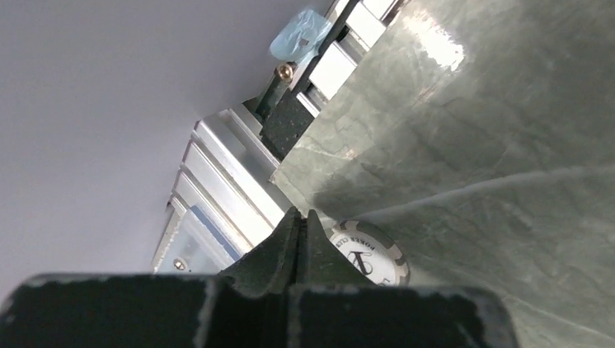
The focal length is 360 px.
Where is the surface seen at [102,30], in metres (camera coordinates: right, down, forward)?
(-0.058, -0.041, 0.101)

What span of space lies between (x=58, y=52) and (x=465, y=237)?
0.135m

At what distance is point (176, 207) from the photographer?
0.242 meters

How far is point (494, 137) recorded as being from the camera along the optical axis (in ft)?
0.329

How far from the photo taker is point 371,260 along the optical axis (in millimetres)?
148

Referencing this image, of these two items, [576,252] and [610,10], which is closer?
[610,10]

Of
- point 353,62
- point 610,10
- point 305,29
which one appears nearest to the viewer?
point 610,10

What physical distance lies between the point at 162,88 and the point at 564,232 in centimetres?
14.7

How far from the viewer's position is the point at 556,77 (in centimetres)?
8.5

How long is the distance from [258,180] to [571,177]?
0.417 ft

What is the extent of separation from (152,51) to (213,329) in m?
0.112

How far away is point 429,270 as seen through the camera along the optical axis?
13.6 cm

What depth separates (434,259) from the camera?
0.132 meters

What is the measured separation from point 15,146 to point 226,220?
0.370 feet

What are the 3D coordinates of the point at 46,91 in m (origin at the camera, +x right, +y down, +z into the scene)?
(-0.076, -0.024, 0.105)

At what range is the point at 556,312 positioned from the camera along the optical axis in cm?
11.2

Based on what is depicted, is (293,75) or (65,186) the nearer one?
(65,186)

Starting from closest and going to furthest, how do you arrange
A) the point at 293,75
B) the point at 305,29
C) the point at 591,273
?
1. the point at 591,273
2. the point at 305,29
3. the point at 293,75

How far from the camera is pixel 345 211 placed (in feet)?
0.491

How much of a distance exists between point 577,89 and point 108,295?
0.338 ft

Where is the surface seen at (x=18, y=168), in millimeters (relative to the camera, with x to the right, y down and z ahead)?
(-98, -2, 123)

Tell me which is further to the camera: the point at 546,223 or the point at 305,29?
the point at 305,29

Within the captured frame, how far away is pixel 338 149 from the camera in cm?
13.7
